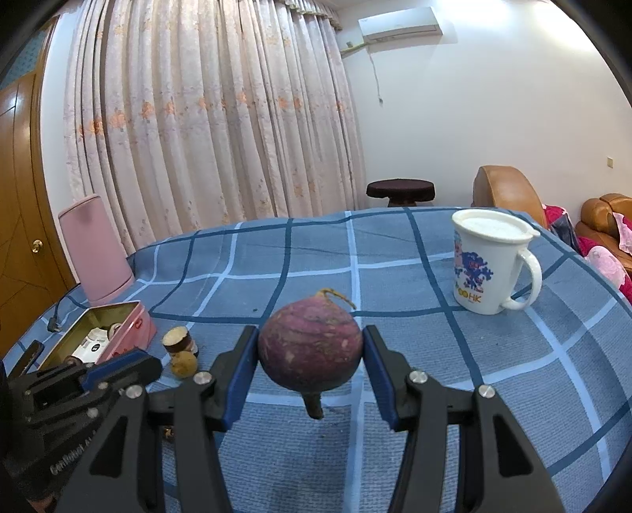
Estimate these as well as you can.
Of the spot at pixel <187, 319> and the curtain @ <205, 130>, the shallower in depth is the spot at pixel <187, 319>.
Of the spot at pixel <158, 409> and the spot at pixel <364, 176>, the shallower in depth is the spot at pixel <158, 409>.
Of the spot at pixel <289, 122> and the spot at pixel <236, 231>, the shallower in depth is the spot at pixel <236, 231>.
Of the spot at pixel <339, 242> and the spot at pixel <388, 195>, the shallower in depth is the spot at pixel <339, 242>.
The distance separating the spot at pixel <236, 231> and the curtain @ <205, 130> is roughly 1.027 meters.
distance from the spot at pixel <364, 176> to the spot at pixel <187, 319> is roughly 2.452 meters
